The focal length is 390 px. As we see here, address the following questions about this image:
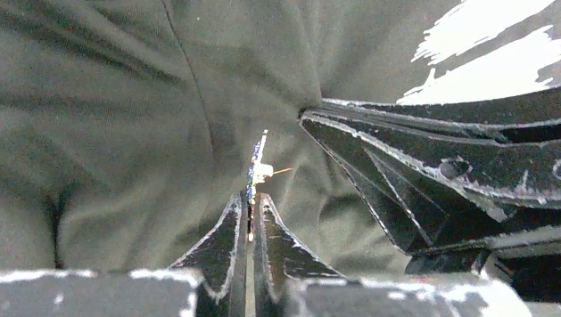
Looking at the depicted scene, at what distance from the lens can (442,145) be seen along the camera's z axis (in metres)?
0.134

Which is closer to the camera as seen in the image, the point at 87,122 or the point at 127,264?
the point at 87,122

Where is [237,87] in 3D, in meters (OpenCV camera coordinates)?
(-0.019, -0.031, 0.166)

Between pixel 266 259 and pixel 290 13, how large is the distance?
12.2 centimetres

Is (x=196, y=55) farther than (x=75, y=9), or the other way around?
(x=196, y=55)

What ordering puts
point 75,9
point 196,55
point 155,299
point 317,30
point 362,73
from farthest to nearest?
point 362,73 → point 317,30 → point 196,55 → point 75,9 → point 155,299

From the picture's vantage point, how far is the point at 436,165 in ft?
0.423

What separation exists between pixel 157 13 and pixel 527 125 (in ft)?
0.422

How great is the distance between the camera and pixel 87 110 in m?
0.134

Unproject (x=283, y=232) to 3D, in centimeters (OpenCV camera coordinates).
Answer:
(0.1, 2.0, 10.4)

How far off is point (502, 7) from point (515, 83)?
2.38 inches

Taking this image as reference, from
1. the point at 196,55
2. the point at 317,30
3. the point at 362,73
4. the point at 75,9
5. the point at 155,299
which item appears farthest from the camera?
the point at 362,73

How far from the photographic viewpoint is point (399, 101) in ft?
0.741

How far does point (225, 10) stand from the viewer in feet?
0.507

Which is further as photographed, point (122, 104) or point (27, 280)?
point (122, 104)

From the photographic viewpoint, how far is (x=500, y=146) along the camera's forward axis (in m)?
0.118

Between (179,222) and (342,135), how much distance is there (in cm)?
8.0

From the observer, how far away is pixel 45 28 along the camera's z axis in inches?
4.75

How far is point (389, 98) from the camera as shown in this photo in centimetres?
22.0

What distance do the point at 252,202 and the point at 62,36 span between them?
8.5 cm

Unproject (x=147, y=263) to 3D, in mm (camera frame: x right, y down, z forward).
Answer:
(-57, 45, 162)

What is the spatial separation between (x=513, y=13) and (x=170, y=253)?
271 mm

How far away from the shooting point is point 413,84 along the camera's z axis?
22.9 centimetres
